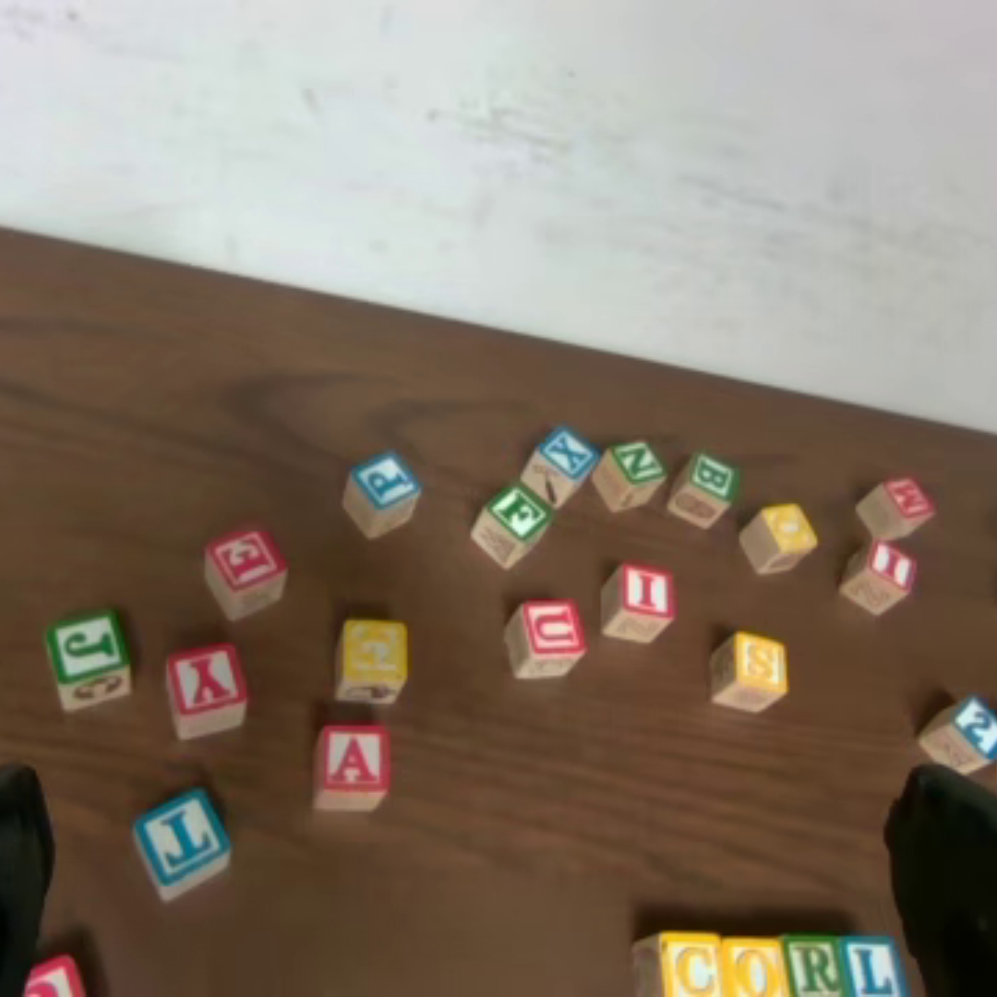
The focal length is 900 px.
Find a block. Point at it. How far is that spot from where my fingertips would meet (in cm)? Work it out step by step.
Where the fingertips would meet: pixel (454, 817), depth ~ 9.5 cm
Block: pixel (184, 843), depth ~ 36.2 cm
Ahead = object depth - fingertip depth = 36.2 - 9.5 = 26.7 cm
Right of the fingertips ~ -11.2 cm
Down from the fingertips ~ 10.5 cm
Straight-line distance = sqrt(ahead**2 + right**2 + down**2) = sqrt(26.7**2 + (-11.2)**2 + 10.5**2) = 30.8 cm
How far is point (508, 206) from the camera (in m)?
0.54
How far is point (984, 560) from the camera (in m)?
0.62
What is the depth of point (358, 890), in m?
0.40
